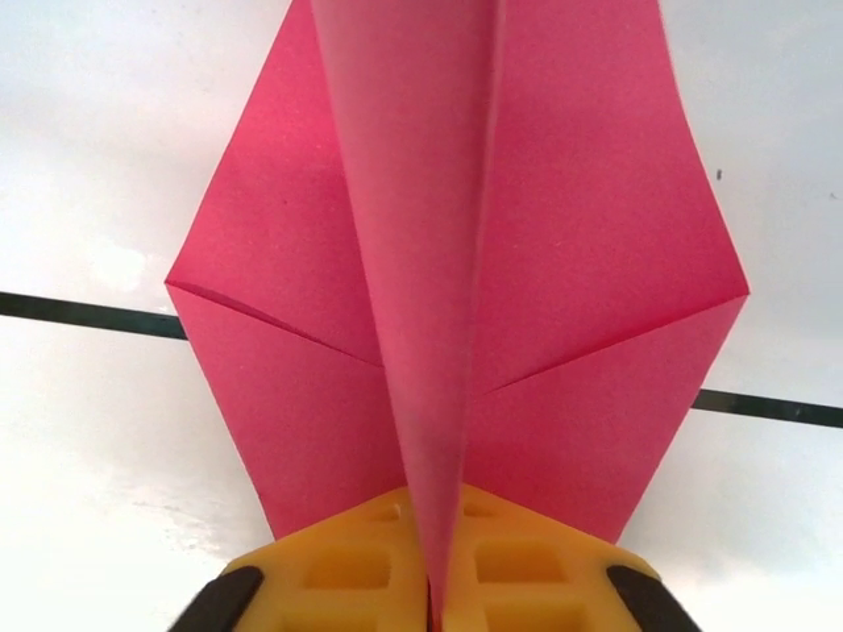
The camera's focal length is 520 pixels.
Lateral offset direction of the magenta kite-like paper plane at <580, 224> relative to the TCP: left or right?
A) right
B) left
A

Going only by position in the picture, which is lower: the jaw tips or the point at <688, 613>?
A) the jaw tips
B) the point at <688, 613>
B

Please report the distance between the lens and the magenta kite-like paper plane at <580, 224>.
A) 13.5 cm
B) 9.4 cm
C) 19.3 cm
B

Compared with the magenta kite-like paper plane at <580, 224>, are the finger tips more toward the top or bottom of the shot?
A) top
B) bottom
B

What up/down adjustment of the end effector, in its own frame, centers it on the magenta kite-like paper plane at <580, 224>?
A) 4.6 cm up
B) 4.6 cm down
A

